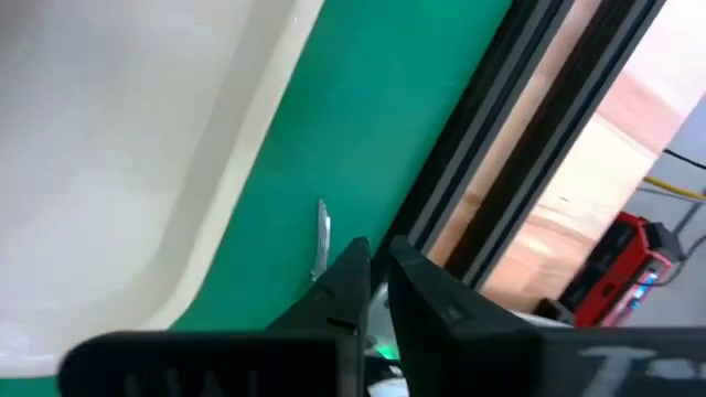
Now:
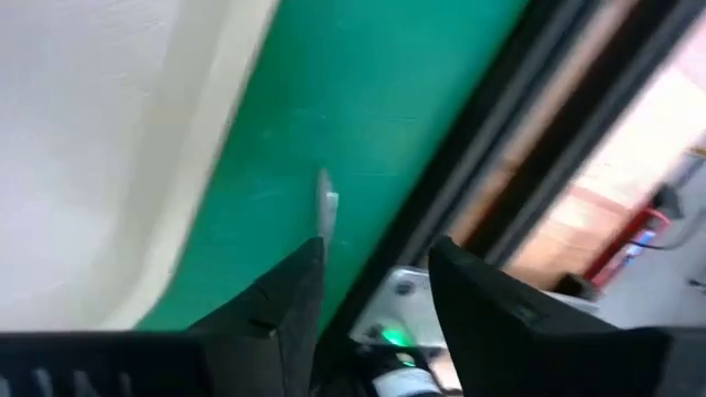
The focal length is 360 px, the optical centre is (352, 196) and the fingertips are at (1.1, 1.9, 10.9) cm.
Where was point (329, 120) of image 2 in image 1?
[328, 161]
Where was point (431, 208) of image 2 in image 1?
[410, 233]
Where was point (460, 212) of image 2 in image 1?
[436, 237]
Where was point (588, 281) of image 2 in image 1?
[564, 306]
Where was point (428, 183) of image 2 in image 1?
[407, 212]
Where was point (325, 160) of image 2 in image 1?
[324, 194]
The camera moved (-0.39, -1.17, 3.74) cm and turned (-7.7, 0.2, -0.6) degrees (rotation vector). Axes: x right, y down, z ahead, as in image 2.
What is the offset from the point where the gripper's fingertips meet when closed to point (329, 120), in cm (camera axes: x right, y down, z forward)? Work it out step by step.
In image 1: (328, 161)
Lens distortion: small
Corrected for the turn = (328, 161) rotated by (7.7, -0.2, 0.6) degrees = (327, 111)
Shift in y = 111 - 120 = -9 px, too small to triangulate
Depth ≈ 14.3 cm
Right of the camera = (x - centre x) × depth / focal length = (329 - 352) × 14.3 / 360 = -0.9 cm
Down from the camera = (y - centre y) × depth / focal length = (120 - 196) × 14.3 / 360 = -3.0 cm
From the fingertips = (right, down, depth) - fingertips = (-0.9, -3.0, 14.3) - (1.1, 1.9, 10.9) = (-2.0, -4.9, 3.4) cm
Is that point where the fingertips would close? no
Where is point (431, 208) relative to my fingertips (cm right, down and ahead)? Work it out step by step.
In image 1: (410, 233)
Lens distortion: small
Corrected for the turn = (410, 233) rotated by (7.7, -0.2, 0.6) degrees = (408, 185)
Shift in x = 408 - 431 = -23 px
Pixels from centre = 408 - 352 = 56 px
Depth = (focal length × move right - pixels from centre × move ahead) / shift = (360 × (-0.39) - 56 × 3.74) / (-23) = (-140.4 - 209.44) / (-23) = -349.84 / (-23) = 15.2 cm
Right of the camera = (x - centre x) × depth / focal length = (431 - 352) × 15.2 / 360 = 3.3 cm
Down from the camera = (y - centre y) × depth / focal length = (208 - 196) × 15.2 / 360 = 0.5 cm
From the fingertips = (right, down, depth) - fingertips = (3.3, 0.5, 15.2) - (1.1, 1.9, 10.9) = (2.2, -1.4, 4.3) cm
Is that point where the fingertips would close? no
